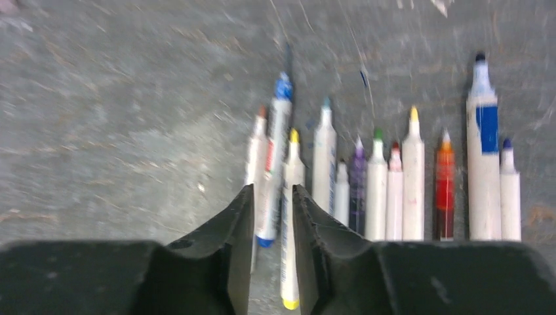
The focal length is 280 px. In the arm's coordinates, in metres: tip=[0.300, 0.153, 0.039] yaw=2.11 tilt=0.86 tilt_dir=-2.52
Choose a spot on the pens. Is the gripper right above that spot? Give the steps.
Pens: at (377, 190)
Going straight down, the gripper lands at: (278, 183)
Gap right in the image ≈ 0.060 m
Gap up in the image ≈ -0.003 m
Image right, in the arm's axes = (cos(yaw), sin(yaw)) = (cos(2.11), sin(2.11)) = (-0.513, 0.858)
Image up, in the arm's axes = (-sin(yaw), cos(yaw)) = (-0.858, -0.513)
Move = gap right × image right + gap up × image up = 0.060 × (-0.513, 0.858) + (-0.003) × (-0.858, -0.513) = (-0.028, 0.053) m
New position = tip + move = (0.300, 0.153) + (-0.028, 0.053) = (0.272, 0.206) m
Distance to move = √((-0.028)² + 0.053²) = 0.060 m
Lined up (within 0.02 m)? 0.060 ≥ 0.02, so no
